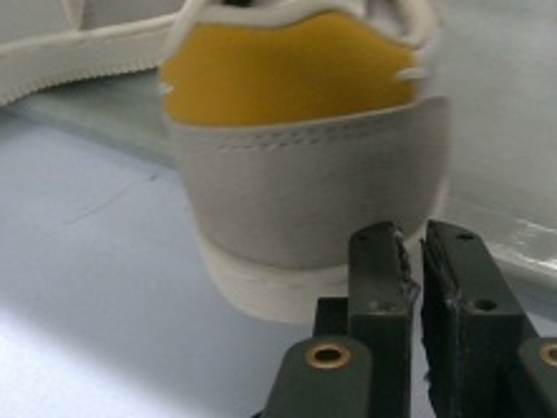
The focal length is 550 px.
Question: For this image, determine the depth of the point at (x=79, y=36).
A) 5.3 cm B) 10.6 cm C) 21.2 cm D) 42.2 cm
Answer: C) 21.2 cm

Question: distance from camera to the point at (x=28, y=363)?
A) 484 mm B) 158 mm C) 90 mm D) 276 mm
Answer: B) 158 mm

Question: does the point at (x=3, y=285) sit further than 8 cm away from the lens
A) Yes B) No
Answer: A) Yes

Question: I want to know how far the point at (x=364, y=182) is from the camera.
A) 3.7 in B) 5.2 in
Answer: A) 3.7 in

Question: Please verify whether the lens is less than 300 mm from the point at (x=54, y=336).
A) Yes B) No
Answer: A) Yes

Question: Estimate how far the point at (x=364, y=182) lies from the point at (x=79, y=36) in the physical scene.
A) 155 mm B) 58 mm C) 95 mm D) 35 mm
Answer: A) 155 mm

